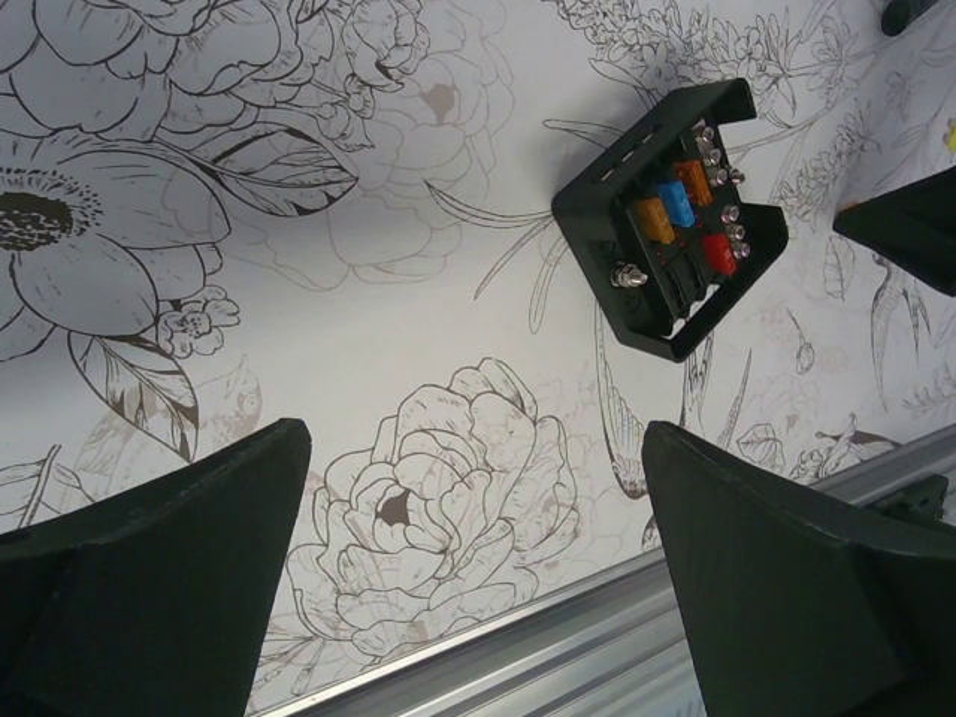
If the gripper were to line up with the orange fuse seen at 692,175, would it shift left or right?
Right.
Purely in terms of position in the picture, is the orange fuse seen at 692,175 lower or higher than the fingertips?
Higher.
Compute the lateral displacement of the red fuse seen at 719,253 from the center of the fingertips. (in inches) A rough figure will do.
Right: 4 inches.
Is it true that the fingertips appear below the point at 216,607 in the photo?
No.
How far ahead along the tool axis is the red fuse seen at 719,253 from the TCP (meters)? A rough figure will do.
Around 0.11 meters.
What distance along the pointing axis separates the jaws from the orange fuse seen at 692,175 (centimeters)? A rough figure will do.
Around 12 centimeters.
